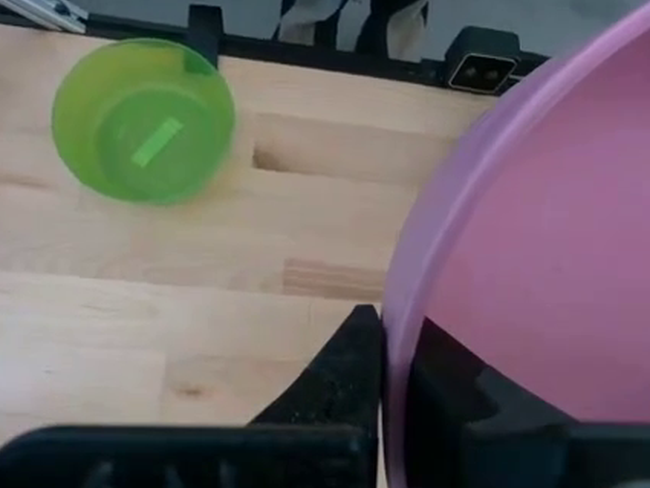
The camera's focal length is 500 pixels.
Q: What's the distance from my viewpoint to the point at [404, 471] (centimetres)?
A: 8.3 cm
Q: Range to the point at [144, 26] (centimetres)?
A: 39.0 cm
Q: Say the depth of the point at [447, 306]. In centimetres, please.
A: 11.7 cm
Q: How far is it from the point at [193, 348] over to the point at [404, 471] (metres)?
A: 0.288 m
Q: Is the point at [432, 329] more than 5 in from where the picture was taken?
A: no
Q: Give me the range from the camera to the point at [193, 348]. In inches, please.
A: 13.7 in
